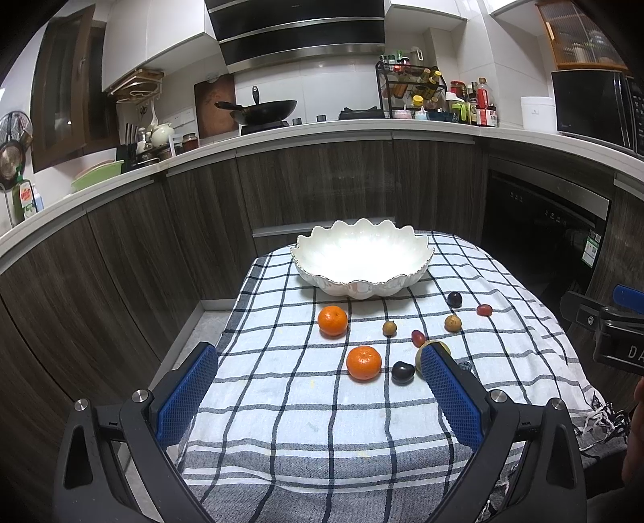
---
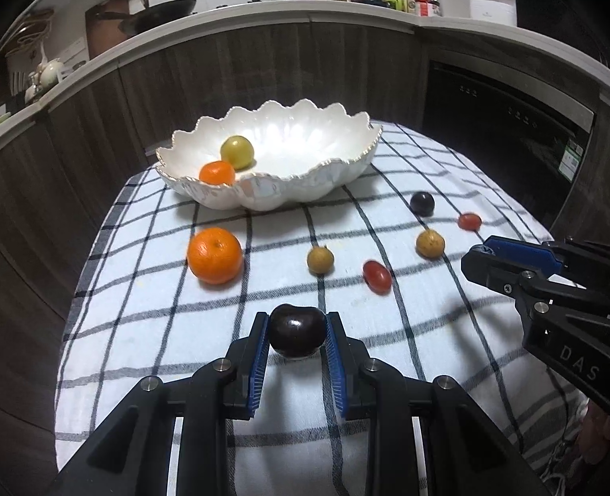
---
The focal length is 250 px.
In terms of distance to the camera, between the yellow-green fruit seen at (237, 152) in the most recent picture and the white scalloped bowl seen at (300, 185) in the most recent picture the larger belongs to the yellow-green fruit.
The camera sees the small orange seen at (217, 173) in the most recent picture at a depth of 26.0 cm.
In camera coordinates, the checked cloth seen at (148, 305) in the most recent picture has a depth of 17.8 cm.
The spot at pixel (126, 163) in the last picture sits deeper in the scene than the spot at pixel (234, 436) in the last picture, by 54.2 cm.
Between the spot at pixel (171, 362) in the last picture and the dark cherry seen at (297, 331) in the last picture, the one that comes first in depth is the dark cherry seen at (297, 331) in the last picture.
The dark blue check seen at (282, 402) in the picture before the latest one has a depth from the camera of 27.4 cm.
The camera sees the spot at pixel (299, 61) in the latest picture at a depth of 57.6 cm.
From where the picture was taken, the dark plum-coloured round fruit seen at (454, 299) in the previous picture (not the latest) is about 37.5 cm away.
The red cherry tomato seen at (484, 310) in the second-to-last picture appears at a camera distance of 34.1 cm.
